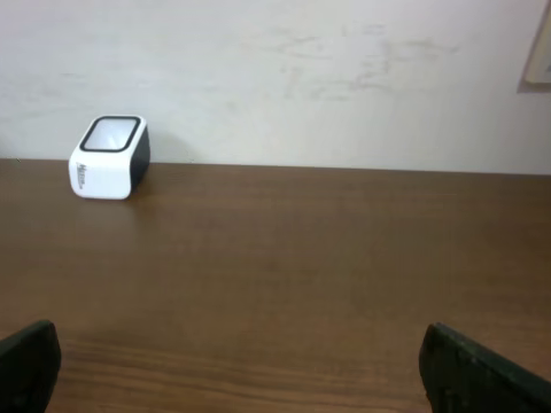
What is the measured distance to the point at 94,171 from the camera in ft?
1.60

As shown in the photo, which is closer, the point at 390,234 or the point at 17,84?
the point at 390,234

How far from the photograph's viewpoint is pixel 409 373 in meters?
0.29

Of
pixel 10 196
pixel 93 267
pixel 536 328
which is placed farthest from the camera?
pixel 10 196

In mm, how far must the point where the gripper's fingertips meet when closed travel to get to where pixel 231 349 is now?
225

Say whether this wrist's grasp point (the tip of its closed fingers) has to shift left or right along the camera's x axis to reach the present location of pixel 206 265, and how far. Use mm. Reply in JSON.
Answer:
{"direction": "left", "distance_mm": 65}

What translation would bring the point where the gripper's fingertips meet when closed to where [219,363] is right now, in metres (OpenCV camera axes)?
(-0.034, 0.089, 0.196)

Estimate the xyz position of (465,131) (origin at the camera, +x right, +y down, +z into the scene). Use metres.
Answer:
(0.290, -0.116, 0.602)

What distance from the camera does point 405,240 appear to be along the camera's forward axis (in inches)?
17.87

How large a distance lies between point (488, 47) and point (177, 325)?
0.54 meters

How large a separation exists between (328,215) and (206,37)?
317mm

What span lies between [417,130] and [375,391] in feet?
1.43

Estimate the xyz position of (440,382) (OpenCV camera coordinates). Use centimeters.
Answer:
(3.8, 4.1, 9.1)

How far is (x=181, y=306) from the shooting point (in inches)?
13.41

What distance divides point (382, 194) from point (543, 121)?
268 millimetres

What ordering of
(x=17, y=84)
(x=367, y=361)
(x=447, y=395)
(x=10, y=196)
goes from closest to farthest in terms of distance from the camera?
(x=447, y=395), (x=367, y=361), (x=10, y=196), (x=17, y=84)

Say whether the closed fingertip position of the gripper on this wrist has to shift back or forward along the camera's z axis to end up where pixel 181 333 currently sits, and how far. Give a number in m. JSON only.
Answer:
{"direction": "forward", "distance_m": 0.219}

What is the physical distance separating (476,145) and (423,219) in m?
0.20

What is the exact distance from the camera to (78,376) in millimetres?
270

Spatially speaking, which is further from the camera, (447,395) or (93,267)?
(93,267)

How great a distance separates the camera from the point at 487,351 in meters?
0.08

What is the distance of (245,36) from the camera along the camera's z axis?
0.54 m

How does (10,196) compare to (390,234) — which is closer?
(390,234)

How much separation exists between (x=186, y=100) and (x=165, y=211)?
202mm

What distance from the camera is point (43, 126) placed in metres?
0.61

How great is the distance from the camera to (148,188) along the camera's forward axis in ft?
1.81

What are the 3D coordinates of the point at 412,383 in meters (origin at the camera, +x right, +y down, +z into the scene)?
(0.100, 0.131, 0.286)
